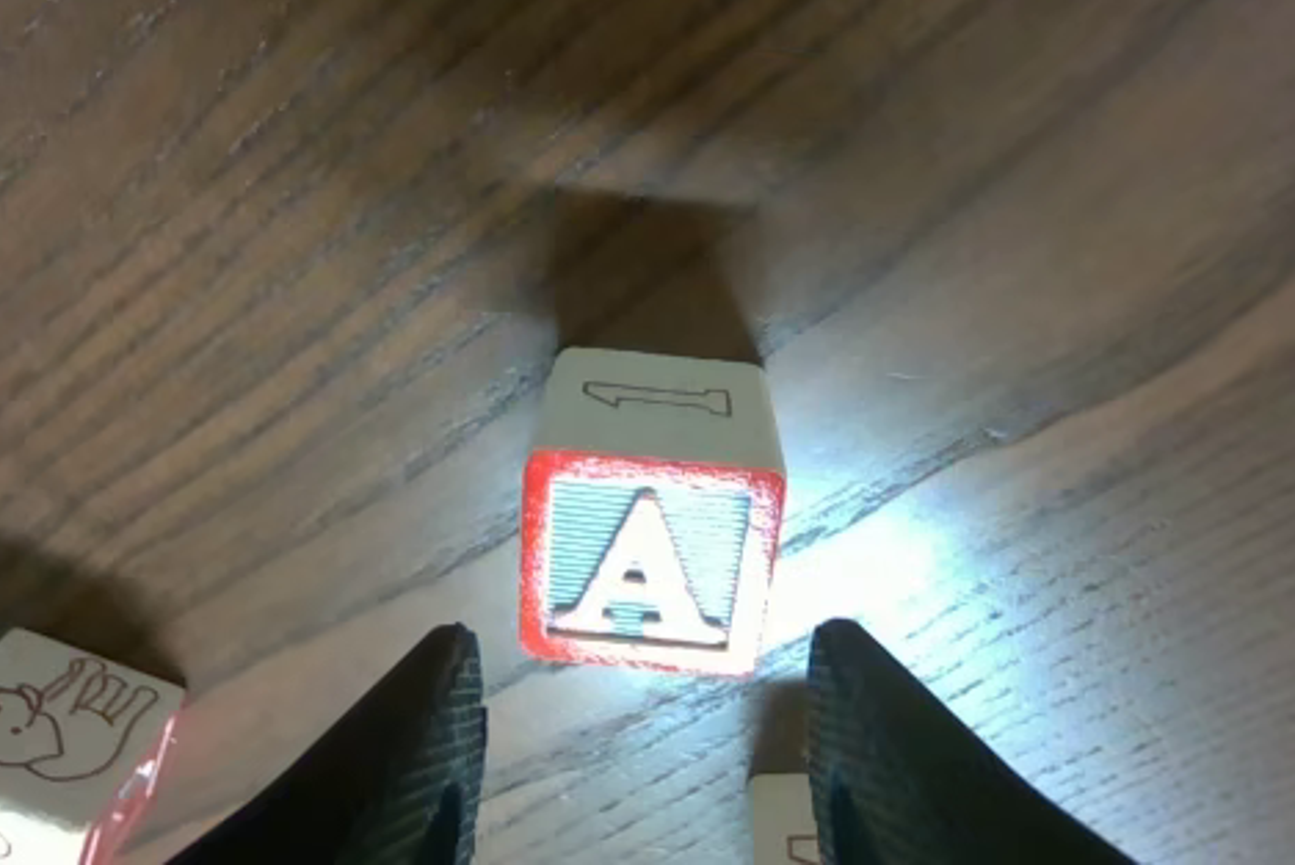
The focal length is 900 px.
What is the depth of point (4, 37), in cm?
11.5
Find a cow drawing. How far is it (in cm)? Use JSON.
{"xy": [51, 730], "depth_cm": 13.8}
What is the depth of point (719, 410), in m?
0.111
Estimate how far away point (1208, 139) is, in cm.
11.2
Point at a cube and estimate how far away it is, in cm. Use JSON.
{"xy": [653, 493], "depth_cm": 10.1}
